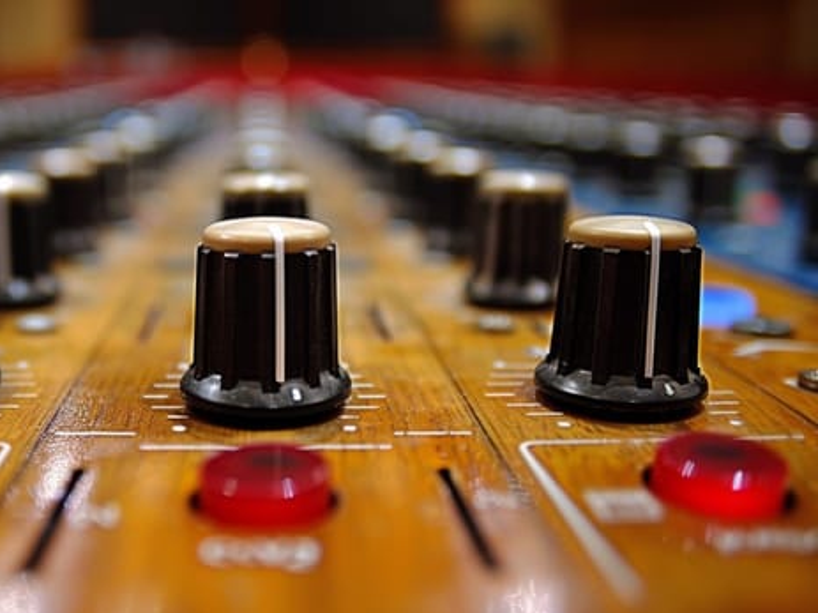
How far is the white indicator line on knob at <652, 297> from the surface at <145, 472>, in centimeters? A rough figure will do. roughly 5 cm
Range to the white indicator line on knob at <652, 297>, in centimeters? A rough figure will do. roughly 16 cm
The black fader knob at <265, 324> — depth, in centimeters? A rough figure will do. roughly 16 cm
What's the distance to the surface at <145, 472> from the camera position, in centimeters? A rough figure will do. roughly 15 cm
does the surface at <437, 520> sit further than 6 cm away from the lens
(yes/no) yes
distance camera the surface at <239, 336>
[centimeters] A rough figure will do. roughly 16 cm
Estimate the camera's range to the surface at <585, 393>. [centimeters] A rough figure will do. roughly 17 cm
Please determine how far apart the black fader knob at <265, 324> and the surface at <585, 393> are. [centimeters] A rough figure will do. roughly 3 cm
